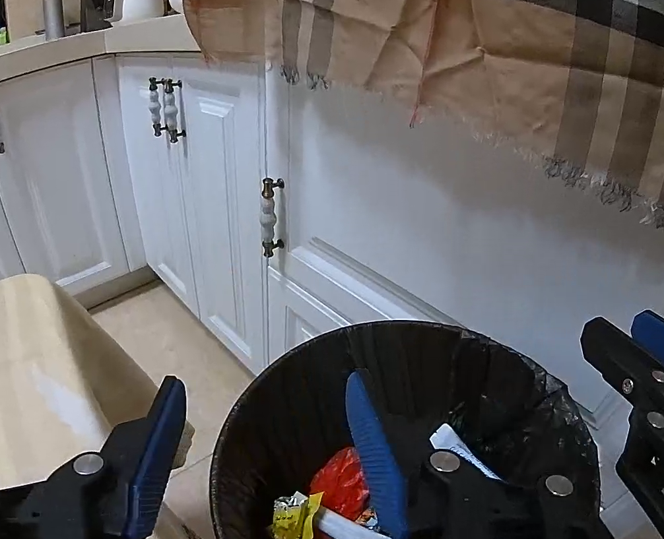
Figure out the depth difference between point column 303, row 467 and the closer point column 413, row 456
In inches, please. 9.0 inches
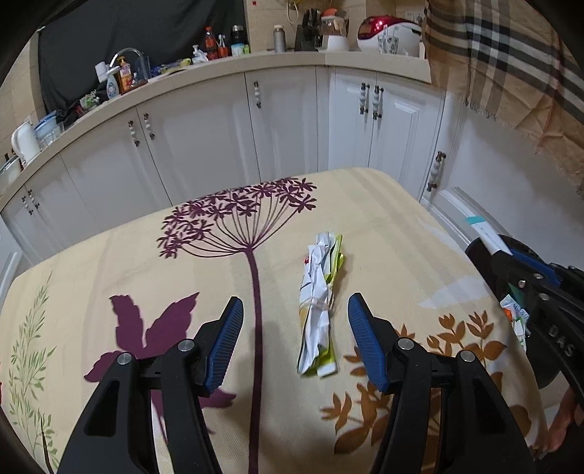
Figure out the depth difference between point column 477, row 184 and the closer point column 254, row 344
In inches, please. 9.6 inches
